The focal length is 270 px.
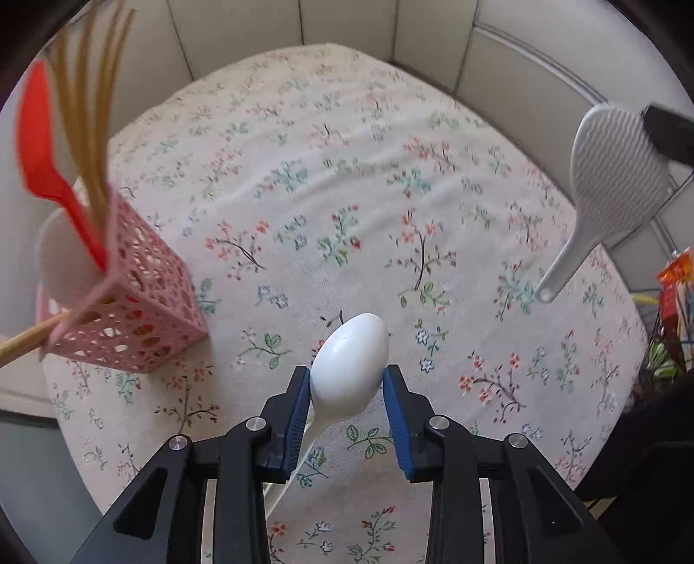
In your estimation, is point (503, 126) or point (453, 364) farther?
point (503, 126)

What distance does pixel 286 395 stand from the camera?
0.305ft

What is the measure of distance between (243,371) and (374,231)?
0.137 metres

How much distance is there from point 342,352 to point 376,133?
0.236m

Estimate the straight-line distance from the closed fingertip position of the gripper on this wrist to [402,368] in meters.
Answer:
0.050

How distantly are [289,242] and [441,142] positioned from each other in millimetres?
197

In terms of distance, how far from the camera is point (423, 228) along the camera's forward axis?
19.9 centimetres

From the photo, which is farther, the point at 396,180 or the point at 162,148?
the point at 162,148

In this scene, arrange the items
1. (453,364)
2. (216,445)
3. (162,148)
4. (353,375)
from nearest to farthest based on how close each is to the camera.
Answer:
(216,445), (353,375), (453,364), (162,148)

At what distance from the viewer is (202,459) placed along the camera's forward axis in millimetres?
63

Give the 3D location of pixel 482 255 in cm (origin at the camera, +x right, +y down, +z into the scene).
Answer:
(10.8, -4.0, 19.4)

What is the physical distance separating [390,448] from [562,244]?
25.0cm

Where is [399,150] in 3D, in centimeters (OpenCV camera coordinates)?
(5.0, -15.1, 22.8)

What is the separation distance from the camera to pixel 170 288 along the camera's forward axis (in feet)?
0.427

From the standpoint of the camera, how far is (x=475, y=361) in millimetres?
168

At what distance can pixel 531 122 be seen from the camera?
50.7 cm

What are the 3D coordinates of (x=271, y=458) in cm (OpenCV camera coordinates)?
(-2.2, 4.4, 6.6)

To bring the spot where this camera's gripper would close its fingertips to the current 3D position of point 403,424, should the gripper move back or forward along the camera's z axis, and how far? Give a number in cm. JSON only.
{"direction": "back", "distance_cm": 5.0}

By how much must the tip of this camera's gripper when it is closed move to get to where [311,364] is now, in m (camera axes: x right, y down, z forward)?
(-0.023, 0.003, 0.035)

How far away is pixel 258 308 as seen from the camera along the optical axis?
17.6 cm

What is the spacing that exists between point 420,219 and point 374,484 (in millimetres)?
197

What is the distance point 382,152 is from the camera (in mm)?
226

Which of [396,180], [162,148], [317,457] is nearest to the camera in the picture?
[317,457]

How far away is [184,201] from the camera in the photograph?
0.211 m

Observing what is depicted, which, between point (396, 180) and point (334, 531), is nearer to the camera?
point (334, 531)

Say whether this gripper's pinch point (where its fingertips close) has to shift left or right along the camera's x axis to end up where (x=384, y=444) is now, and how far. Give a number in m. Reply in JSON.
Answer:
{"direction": "right", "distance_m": 0.023}

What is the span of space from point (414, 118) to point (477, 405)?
0.982ft
